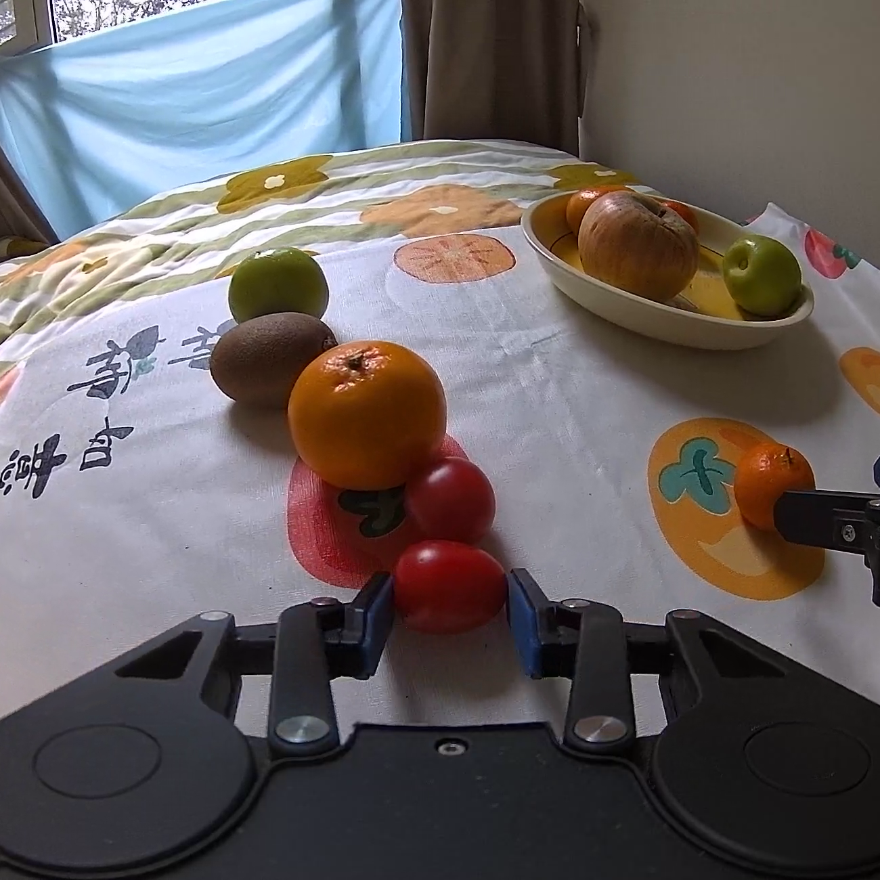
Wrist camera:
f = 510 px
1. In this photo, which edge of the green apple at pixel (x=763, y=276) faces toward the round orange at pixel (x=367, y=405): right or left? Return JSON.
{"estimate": "left"}
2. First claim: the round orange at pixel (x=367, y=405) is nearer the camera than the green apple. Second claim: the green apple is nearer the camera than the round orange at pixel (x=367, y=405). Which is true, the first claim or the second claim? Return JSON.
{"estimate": "the first claim"}
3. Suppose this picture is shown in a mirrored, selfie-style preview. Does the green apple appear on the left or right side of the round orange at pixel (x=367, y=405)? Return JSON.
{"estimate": "left"}
